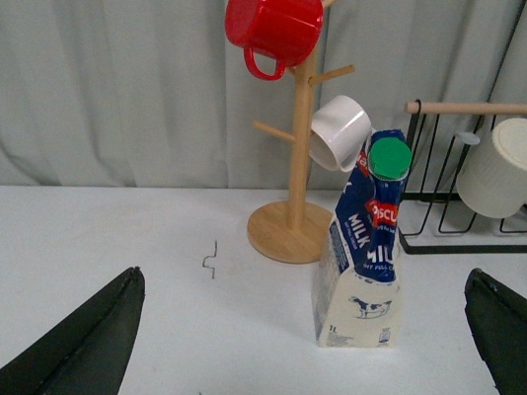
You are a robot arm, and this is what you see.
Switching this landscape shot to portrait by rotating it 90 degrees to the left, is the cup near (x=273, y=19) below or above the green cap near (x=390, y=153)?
Below

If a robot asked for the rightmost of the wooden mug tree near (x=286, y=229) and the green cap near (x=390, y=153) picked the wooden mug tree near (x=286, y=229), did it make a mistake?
Yes

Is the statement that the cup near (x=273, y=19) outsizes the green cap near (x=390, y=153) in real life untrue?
No

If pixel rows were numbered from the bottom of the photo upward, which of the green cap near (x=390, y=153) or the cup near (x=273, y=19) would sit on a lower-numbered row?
The green cap

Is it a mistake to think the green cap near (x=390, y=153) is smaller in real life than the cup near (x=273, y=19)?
No

